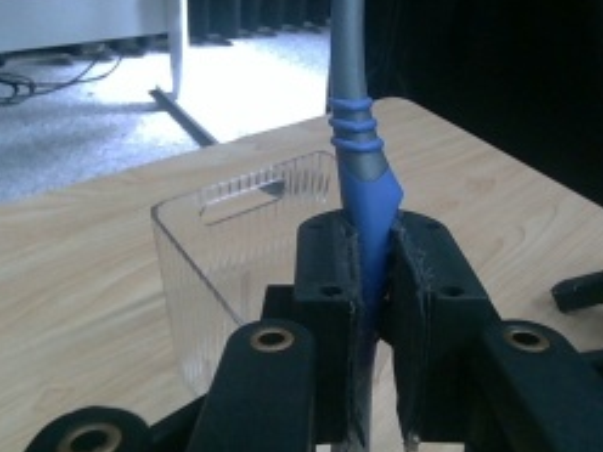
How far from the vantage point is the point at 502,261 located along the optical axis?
43.2 centimetres

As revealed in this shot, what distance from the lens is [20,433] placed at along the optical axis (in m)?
0.273

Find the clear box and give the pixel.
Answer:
(222, 234)

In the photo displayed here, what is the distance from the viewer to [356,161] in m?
0.099

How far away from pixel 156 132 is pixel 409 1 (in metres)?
0.866

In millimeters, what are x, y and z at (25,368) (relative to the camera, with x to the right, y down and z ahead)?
(-157, 81, 303)

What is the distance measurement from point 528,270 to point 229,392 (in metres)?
0.412

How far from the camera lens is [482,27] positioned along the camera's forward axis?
1432 millimetres

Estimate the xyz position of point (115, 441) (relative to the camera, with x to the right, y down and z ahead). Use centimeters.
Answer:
(-2.0, 2.3, 5.7)

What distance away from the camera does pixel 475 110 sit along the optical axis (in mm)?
1522

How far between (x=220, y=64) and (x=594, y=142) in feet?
4.896

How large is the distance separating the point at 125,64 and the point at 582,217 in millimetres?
1974

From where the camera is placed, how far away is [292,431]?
0.056 m

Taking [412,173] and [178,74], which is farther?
[178,74]

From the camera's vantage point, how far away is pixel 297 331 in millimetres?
74

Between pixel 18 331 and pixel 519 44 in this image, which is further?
pixel 519 44

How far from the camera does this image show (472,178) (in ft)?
1.740

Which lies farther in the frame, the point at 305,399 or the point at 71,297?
the point at 71,297
